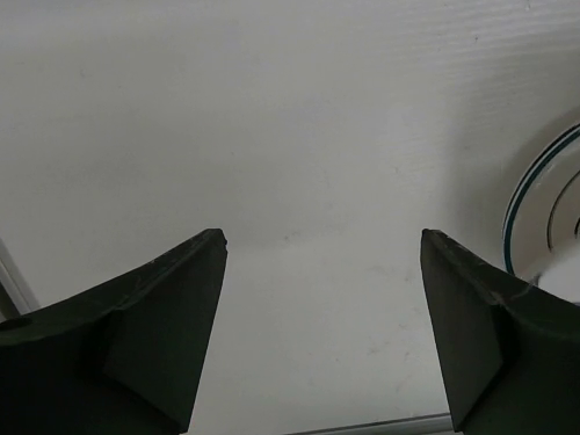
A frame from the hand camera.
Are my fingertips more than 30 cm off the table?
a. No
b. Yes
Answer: a. No
